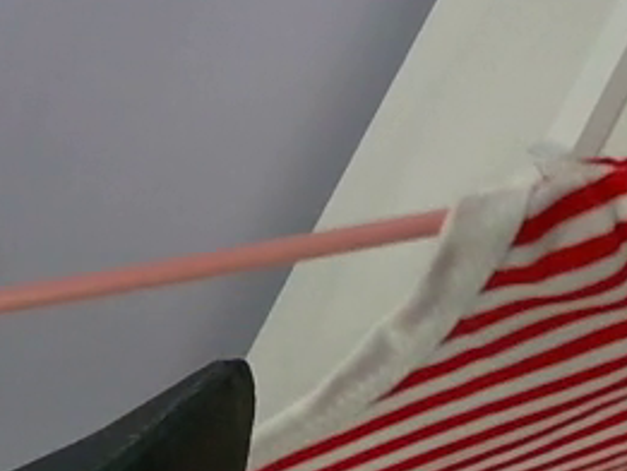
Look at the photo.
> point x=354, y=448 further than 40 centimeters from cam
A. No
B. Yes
A
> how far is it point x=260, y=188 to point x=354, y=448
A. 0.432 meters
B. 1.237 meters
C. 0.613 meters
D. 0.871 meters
C
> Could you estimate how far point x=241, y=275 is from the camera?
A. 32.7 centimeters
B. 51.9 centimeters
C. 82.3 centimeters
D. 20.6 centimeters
C
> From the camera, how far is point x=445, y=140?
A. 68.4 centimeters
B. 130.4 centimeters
A
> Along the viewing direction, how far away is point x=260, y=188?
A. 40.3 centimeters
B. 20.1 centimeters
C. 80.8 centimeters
C
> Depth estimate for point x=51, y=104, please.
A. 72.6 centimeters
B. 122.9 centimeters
A
